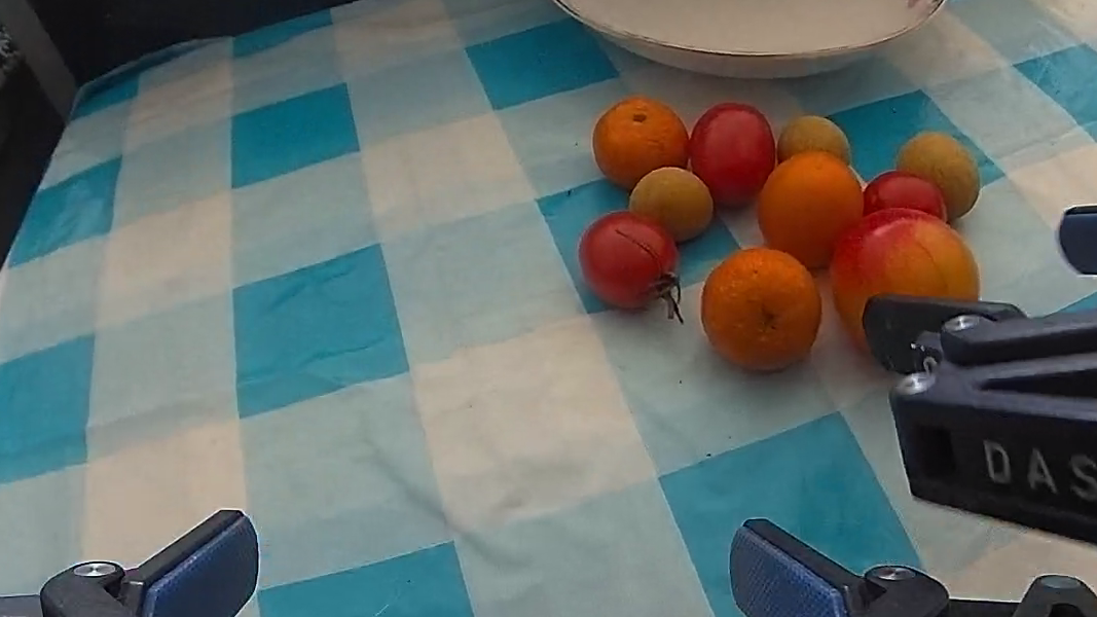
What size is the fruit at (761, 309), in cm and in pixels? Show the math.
Physical size ≈ 3.4 cm
Edge pixels: (761, 247), (761, 372)
Size in the image = 372 − 247 = 125 px
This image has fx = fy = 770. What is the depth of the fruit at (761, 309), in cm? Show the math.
Distance = focal length × physical size ÷ size in the image = 770 × 3.4 ÷ 125 = 20.9 cm
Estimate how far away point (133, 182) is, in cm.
31.5
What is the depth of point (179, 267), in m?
0.28
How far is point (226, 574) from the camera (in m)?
0.12
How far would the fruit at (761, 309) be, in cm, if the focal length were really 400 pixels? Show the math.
Distance = focal length × physical size ÷ size in the image = 400 × 3.4 ÷ 125 = 10.9 cm
